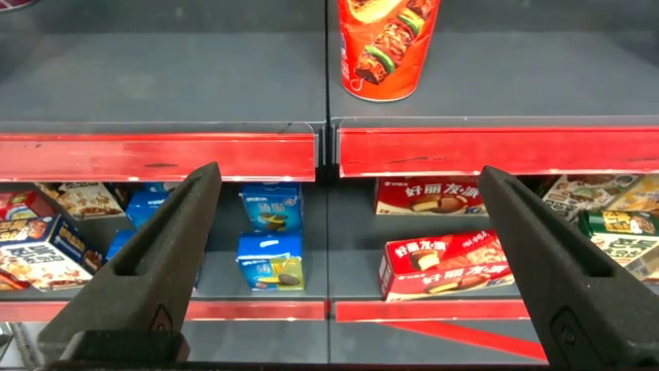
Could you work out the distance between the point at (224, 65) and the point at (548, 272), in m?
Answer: 0.326 meters.
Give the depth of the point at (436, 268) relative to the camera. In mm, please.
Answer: 508 millimeters.
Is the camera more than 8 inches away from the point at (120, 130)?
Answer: Yes.
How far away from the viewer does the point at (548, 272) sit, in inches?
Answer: 3.4 inches.
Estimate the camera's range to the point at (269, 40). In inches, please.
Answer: 14.3 inches.
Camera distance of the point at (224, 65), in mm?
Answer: 333 millimeters.
